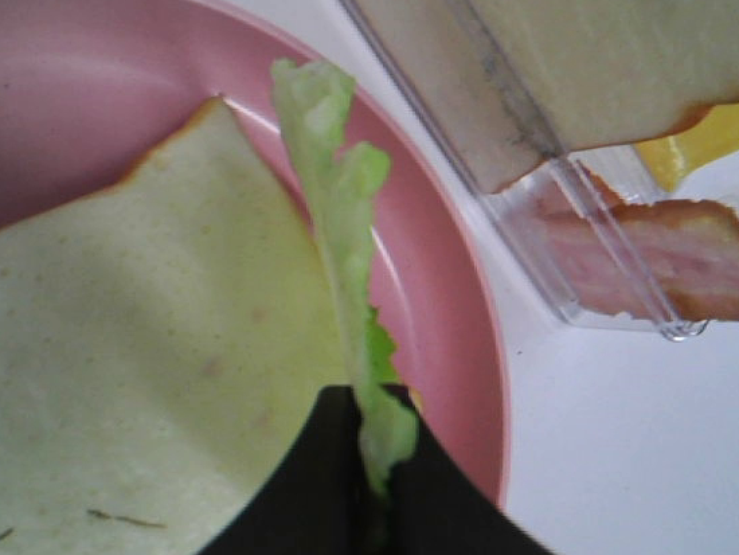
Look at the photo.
bread (x, y) - (106, 370)
depth of the surface at (534, 188) - 222 mm
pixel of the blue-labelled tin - Not in frame
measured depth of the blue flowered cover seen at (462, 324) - Not in frame
